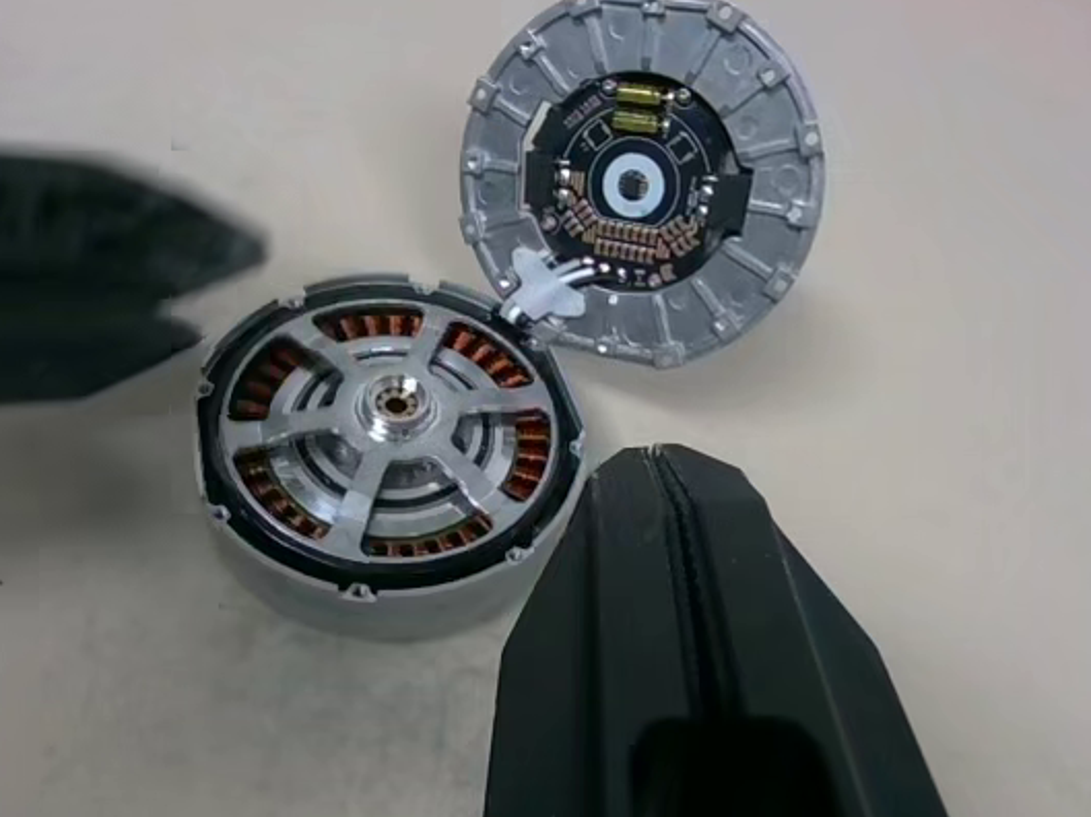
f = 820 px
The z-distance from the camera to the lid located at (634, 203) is 20.5 centimetres.
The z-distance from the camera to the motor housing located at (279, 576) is 17.4 centimetres.
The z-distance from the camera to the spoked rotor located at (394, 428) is 19.3 centimetres.
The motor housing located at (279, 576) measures 8.8 centimetres across.
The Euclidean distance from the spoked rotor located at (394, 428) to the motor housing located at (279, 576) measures 4.2 centimetres.
